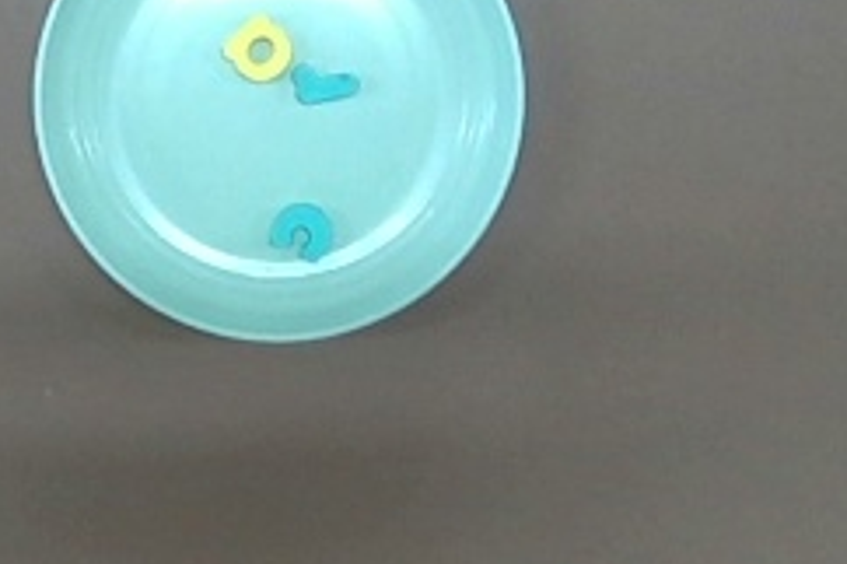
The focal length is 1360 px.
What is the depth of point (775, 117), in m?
0.57
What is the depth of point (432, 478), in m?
0.58
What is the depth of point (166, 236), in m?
0.56
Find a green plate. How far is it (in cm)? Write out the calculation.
Pixel: (138, 194)
Opposite edges: (33, 98), (526, 98)
Size in pixels = 526 − 33 = 493 px
Real size ≈ 19.9 cm
Depth = focal length × real size ÷ size in pixels = 1360 × 19.9 ÷ 493 = 54.9 cm
